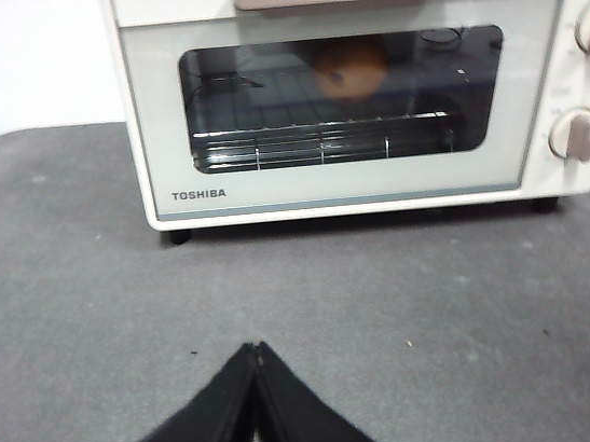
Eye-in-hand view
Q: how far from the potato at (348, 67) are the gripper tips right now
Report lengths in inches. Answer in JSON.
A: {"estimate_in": 10.9}
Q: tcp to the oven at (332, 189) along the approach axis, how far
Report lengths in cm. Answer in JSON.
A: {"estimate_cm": 27.5}
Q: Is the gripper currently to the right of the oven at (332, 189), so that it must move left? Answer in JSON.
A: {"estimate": false}
